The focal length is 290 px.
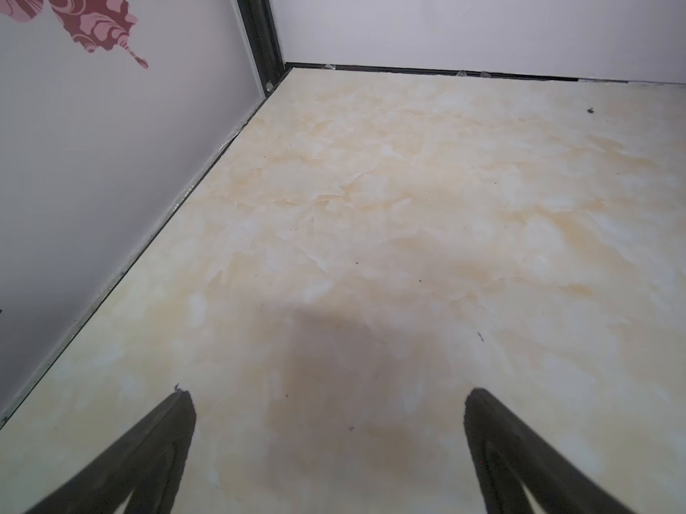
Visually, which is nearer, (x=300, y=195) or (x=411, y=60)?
(x=300, y=195)

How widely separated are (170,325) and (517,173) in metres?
0.290

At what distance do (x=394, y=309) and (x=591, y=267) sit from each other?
0.131 m

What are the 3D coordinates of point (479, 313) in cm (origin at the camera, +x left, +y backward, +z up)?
(-8.4, -18.6, -3.2)

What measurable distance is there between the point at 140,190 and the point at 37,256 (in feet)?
0.330

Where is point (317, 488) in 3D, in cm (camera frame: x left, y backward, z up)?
(1.3, -14.6, -10.6)

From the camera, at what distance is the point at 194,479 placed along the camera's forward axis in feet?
0.491

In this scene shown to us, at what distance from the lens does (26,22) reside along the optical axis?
0.179 metres

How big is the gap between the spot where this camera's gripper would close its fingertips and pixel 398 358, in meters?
0.089

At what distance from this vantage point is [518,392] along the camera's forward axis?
0.163 metres

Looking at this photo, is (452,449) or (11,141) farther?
(11,141)

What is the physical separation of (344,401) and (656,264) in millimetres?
211

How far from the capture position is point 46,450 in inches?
6.30

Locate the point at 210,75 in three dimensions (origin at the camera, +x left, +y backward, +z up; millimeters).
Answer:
(163, -332, 208)

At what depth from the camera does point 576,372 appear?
166 millimetres

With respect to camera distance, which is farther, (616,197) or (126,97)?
(126,97)

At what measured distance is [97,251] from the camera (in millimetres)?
262

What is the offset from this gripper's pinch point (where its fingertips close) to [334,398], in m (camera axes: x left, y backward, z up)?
(-0.001, -0.070, -0.028)

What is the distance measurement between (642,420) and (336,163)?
0.248 meters

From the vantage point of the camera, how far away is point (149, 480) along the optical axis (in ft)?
0.260

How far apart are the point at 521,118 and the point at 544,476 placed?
0.993 ft

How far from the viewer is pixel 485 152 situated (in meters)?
0.261

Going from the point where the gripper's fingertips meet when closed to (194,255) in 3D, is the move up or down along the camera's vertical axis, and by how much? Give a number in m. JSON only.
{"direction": "up", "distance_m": 0.048}

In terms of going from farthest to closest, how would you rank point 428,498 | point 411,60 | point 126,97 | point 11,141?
point 411,60 → point 126,97 → point 11,141 → point 428,498

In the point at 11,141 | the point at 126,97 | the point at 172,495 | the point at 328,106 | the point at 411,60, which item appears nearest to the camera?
the point at 172,495

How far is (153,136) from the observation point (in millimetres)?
285

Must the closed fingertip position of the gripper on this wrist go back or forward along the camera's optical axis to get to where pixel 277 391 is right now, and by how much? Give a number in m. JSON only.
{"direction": "forward", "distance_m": 0.074}
